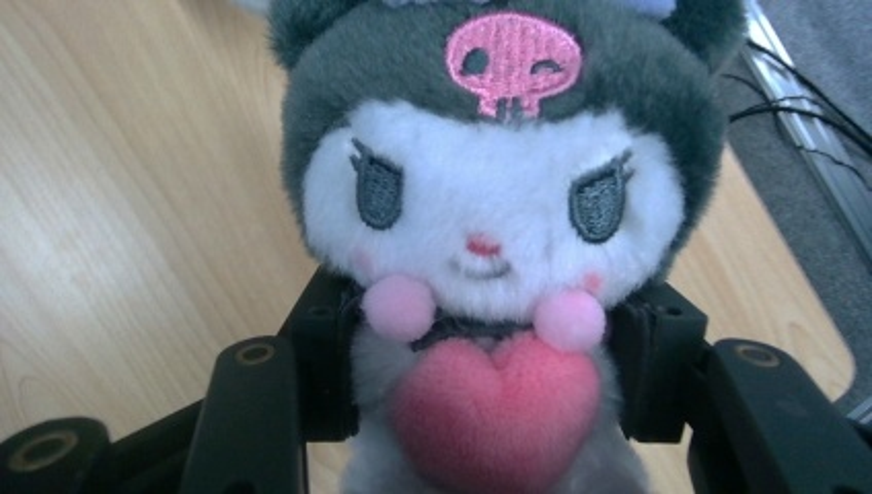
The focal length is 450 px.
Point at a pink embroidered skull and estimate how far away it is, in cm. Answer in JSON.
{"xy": [511, 56], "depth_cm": 6.4}
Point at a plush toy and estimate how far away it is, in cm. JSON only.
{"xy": [484, 217], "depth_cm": 6.8}
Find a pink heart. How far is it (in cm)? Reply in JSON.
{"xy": [496, 410], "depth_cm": 6.6}
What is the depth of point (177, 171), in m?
0.297
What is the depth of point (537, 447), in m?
0.065
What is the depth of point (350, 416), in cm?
7.9
